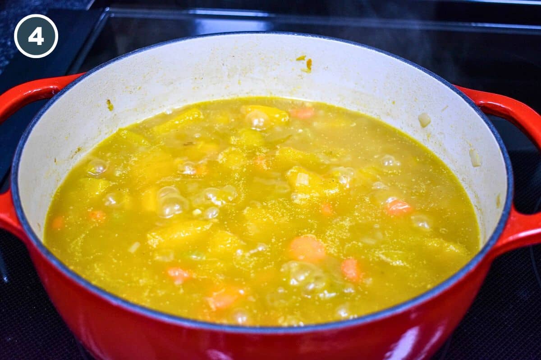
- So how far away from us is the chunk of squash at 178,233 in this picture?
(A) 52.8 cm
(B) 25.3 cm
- (A)
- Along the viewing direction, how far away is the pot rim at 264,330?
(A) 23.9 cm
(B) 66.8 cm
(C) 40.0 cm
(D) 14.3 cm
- (C)
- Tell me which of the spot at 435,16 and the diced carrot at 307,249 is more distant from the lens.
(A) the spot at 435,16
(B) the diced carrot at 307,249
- (A)
